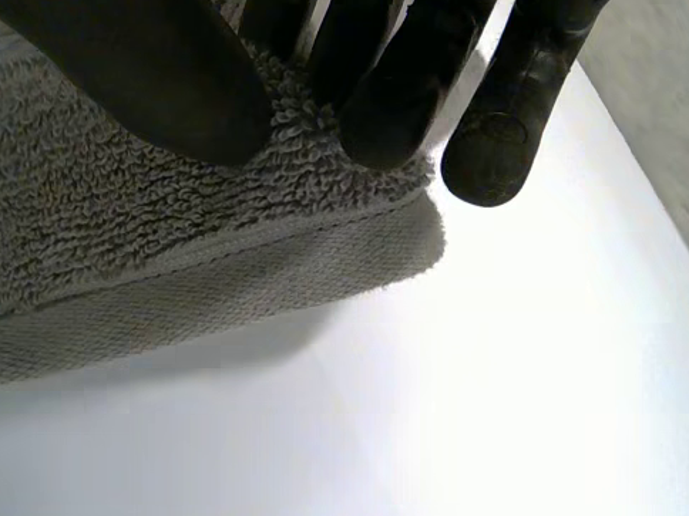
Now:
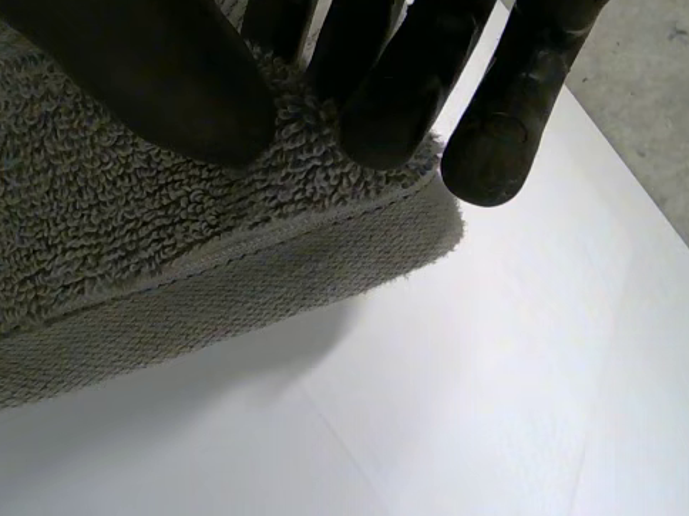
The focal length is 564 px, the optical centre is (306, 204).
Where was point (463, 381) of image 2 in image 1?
[489, 430]
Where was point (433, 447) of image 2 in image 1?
[456, 489]
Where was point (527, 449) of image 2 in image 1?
[540, 499]
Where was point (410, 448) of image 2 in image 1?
[437, 489]
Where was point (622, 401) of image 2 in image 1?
[636, 459]
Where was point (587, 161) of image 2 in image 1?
[632, 213]
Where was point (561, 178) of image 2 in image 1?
[604, 231]
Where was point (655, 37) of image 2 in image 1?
out of view
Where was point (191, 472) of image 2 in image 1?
[254, 495]
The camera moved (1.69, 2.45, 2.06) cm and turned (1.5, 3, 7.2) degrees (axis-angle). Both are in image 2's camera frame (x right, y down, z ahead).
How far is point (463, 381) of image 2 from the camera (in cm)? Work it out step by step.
Match in image 1: (489, 430)
Lens distortion: small
Without the rotation = (489, 430) rotated by (-1.5, -3, -7.2) degrees = (486, 420)
Disparity in y = 420 - 381 = 39 px
Pixels from centre = 420 - 204 = 216 px
Depth = (focal length * move down - pixels from centre * move ahead) / disparity = (564 * 2.45 - 216 * 2.06) / 39 = (1381.8 - 444.96) / 39 = 936.84 / 39 = 24.0 cm
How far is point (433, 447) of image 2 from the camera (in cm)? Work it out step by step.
Match in image 1: (456, 489)
Lens distortion: small
Without the rotation = (456, 489) rotated by (-1.5, -3, -7.2) degrees = (462, 484)
Disparity in y = 484 - 447 = 37 px
Pixels from centre = 484 - 204 = 280 px
Depth = (focal length * move down - pixels from centre * move ahead) / disparity = (564 * 2.45 - 280 * 2.06) / 37 = (1381.8 - 576.8) / 37 = 805 / 37 = 21.8 cm
